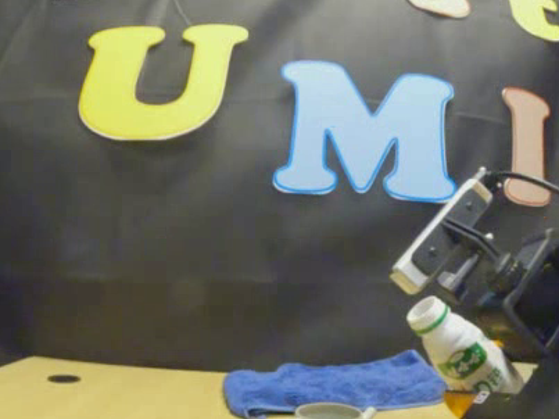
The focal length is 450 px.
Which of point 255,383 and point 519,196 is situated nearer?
point 255,383

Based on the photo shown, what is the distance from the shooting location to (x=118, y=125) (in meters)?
0.862

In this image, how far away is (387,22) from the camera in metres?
0.988

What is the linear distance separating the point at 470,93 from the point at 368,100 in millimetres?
265

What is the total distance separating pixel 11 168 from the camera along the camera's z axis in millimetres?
828

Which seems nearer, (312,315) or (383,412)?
(383,412)

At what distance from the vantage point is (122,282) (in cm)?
81.2

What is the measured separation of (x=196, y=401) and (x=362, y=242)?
0.463m

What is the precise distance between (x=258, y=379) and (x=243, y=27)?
856 millimetres

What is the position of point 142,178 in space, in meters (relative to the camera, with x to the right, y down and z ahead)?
(-0.274, -0.077, 0.849)

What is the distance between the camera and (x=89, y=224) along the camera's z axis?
2.702 ft

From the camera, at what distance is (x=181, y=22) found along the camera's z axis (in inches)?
37.37

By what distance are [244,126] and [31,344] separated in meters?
0.691

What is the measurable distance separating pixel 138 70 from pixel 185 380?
0.737m

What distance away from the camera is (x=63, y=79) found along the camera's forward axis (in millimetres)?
881

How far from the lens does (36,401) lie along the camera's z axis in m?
0.524

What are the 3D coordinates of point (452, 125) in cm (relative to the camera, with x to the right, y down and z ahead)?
(38.2, -22.7, 92.1)

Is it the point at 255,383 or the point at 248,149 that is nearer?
the point at 255,383

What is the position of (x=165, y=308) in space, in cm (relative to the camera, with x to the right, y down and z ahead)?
(-22.5, 21.2, 81.5)

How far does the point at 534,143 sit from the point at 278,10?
0.720 meters

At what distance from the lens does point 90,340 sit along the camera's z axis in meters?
0.805
